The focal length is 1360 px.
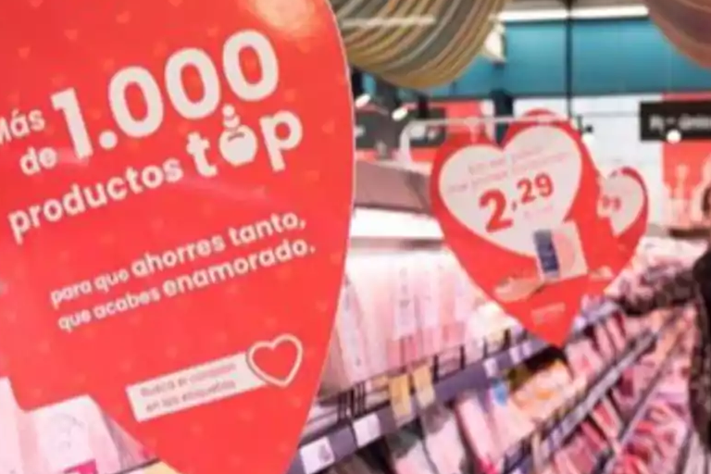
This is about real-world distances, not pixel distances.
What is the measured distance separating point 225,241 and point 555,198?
2421 millimetres

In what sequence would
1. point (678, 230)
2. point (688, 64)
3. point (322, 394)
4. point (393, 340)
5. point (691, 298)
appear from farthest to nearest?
point (688, 64) > point (678, 230) > point (691, 298) > point (393, 340) > point (322, 394)

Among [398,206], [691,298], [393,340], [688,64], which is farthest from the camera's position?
[688,64]

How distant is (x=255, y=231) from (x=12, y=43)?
25 cm

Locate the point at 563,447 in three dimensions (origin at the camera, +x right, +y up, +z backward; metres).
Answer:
(0.71, -0.73, -4.66)

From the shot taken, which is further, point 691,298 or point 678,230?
point 678,230

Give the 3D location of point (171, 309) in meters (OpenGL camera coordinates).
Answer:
(-0.15, -0.06, -1.14)

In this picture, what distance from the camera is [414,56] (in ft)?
20.7

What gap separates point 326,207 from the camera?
112cm

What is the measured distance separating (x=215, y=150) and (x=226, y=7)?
12cm

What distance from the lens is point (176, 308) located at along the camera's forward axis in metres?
1.14

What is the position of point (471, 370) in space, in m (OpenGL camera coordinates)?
(0.26, -0.30, -3.01)

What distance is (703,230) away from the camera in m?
14.1

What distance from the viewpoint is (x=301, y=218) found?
112 cm

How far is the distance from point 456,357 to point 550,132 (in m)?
0.79

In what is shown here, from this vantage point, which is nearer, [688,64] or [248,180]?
[248,180]

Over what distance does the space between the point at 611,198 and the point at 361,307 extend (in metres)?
3.26

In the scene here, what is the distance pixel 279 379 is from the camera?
1128 mm

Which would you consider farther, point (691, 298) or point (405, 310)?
point (691, 298)

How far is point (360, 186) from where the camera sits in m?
3.06

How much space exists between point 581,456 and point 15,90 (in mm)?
3858

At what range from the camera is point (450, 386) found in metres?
2.80

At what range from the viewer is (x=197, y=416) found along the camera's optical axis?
114cm
